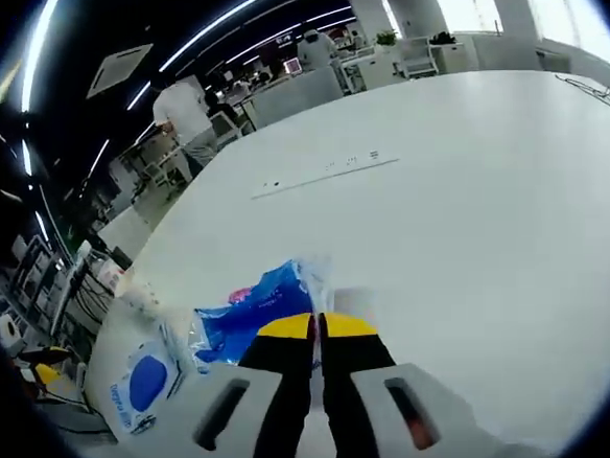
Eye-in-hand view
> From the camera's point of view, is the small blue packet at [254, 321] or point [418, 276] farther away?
Point [418, 276], it's more distant.
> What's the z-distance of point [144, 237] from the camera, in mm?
About 1717 mm.
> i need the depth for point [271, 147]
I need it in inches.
Somewhere near 25.7 in.
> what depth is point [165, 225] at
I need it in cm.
Estimated at 61.0 cm.
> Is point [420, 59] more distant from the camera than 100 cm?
yes
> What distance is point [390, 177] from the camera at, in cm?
Point [390, 177] sits about 30.6 cm away.
